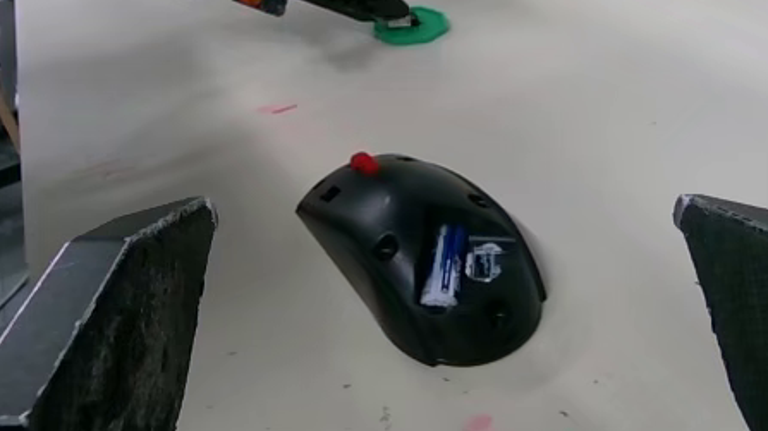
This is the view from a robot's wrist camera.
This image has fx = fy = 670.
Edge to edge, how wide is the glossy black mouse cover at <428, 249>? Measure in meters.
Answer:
Roughly 0.059 meters.
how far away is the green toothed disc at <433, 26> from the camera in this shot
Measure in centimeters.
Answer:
Roughly 41.4 centimeters.
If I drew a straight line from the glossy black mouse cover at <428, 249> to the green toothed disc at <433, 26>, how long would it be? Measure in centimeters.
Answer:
Roughly 21.9 centimeters.
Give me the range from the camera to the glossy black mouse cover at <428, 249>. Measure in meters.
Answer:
Roughly 0.229 meters.
